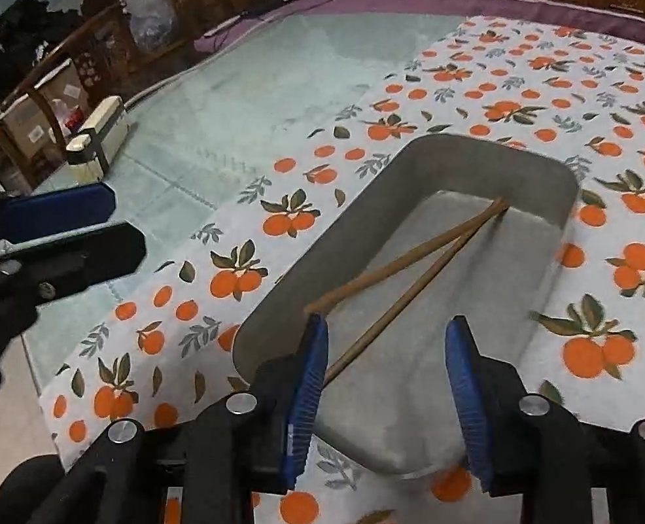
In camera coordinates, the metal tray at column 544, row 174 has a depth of 8.9 in.
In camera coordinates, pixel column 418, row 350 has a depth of 8.8 in.
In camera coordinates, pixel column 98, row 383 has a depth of 11.0 in.
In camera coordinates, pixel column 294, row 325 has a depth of 9.3 in.
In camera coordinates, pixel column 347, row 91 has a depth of 18.8 in.
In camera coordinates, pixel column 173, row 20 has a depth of 59.5 in.
